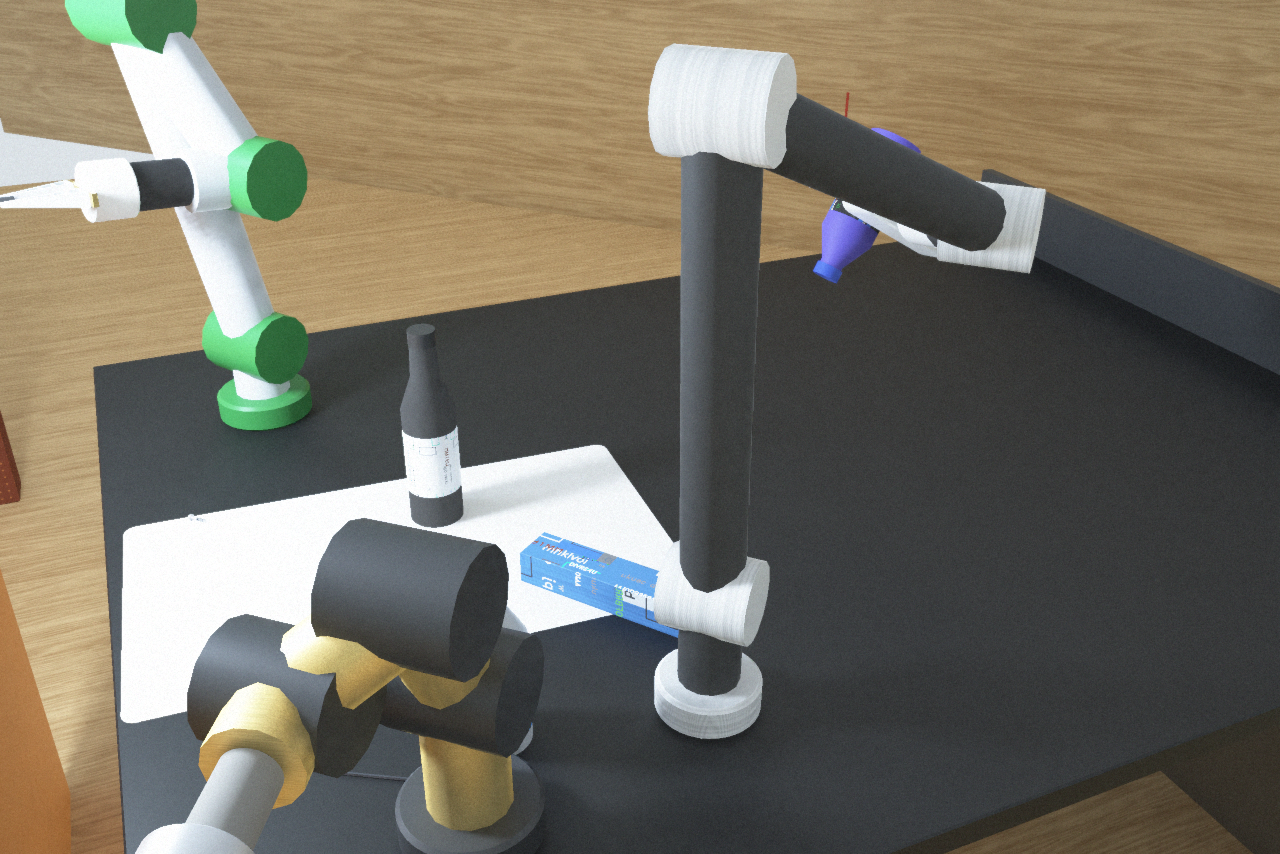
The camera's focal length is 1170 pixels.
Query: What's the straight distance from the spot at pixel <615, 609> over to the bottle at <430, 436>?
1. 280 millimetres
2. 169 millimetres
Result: 1.
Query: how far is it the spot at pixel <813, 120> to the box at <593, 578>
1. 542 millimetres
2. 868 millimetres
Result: 1.
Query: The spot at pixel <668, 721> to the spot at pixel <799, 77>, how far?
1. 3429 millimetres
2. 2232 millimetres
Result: 1.
